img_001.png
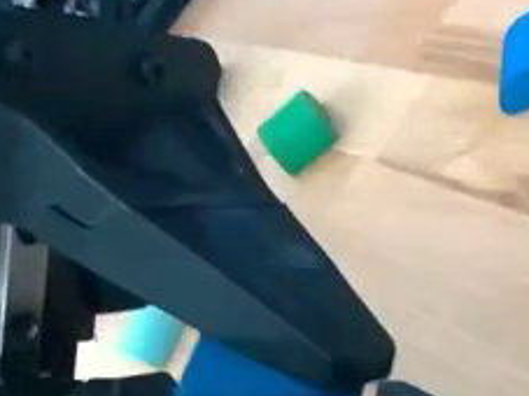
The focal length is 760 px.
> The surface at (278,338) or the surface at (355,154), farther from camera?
surface at (355,154)
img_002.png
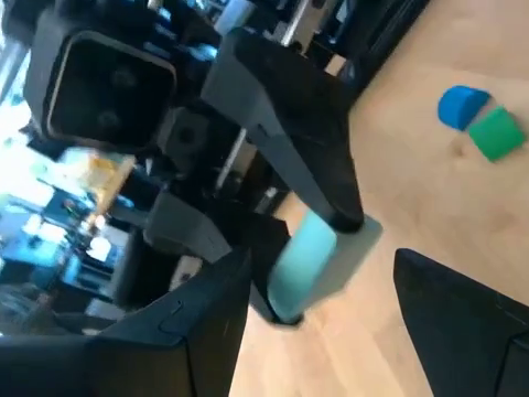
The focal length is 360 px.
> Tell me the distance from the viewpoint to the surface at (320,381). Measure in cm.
31.1
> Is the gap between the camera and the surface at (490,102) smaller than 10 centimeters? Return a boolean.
False
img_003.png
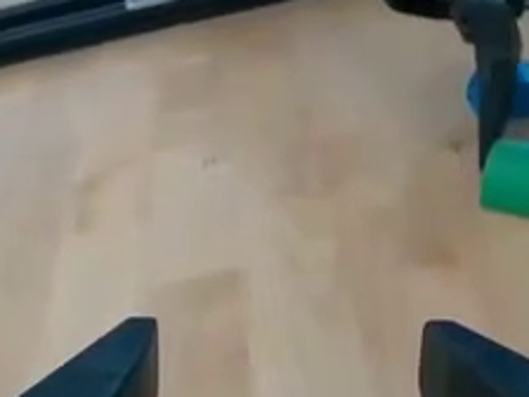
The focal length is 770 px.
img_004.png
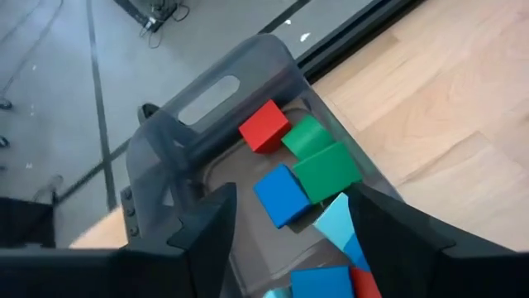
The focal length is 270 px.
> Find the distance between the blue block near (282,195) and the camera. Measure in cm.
19.2
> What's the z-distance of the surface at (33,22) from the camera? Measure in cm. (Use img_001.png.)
11.6
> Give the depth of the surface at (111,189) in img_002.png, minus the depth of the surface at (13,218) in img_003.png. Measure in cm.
169.0
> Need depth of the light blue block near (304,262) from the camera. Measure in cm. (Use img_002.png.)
9.9
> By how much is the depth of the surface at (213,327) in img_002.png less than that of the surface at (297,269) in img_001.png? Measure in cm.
3.0
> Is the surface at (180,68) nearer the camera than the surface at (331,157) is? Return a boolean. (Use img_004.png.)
False
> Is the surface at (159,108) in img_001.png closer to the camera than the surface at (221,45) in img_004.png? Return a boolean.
True
